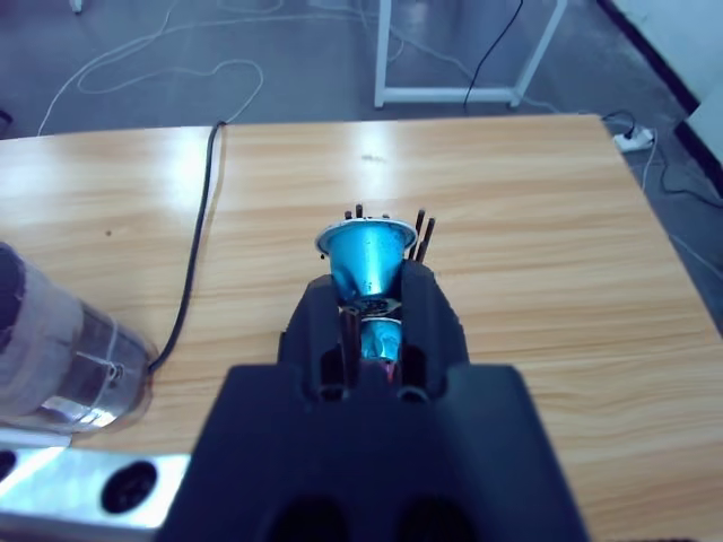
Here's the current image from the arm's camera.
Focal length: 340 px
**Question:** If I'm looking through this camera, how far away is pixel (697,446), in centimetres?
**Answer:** Approximately 31.5 cm

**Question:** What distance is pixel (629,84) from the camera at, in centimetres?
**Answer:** Approximately 183.9 cm

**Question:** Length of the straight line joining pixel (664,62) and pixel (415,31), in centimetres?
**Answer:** Approximately 144.1 cm

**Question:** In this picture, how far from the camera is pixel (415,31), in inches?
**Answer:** Approximately 81.6 in

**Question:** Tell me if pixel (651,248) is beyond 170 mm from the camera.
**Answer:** Yep

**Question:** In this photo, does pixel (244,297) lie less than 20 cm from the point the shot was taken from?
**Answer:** Nope

